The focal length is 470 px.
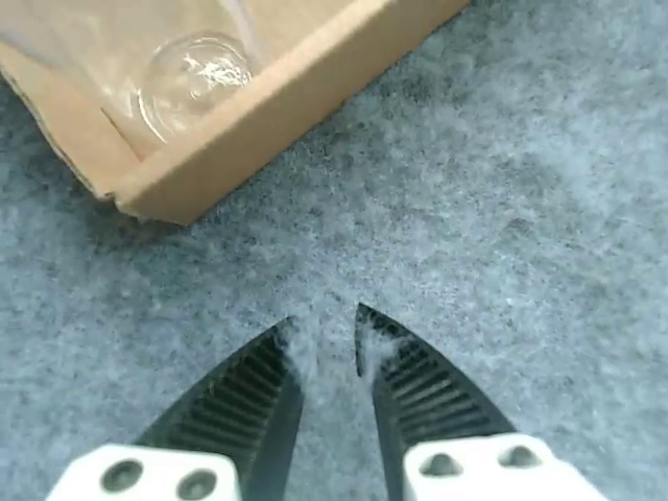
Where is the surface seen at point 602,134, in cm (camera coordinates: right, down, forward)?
(7.6, -3.2, 13.3)

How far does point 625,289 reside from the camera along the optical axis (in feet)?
0.427

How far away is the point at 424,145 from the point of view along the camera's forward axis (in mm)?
135

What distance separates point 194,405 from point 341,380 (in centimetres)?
4.9

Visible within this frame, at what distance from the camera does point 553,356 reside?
0.426 ft

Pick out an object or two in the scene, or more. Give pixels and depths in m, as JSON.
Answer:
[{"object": "box", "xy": [273, 102], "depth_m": 0.100}]

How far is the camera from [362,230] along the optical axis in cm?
13.5

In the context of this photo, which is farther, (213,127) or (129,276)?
(129,276)

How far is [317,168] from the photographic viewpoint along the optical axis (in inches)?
5.37

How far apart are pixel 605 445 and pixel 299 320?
9.0cm

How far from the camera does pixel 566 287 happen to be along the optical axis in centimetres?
13.1

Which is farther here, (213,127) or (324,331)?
(324,331)

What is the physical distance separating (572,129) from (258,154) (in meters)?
0.088

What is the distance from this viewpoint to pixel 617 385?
12.8 centimetres

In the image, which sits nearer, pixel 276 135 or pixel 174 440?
pixel 174 440

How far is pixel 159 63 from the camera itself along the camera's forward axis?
0.456 feet

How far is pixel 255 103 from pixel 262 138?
0.058 feet

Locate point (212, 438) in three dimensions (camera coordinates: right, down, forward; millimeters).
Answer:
(-22, 35, 88)
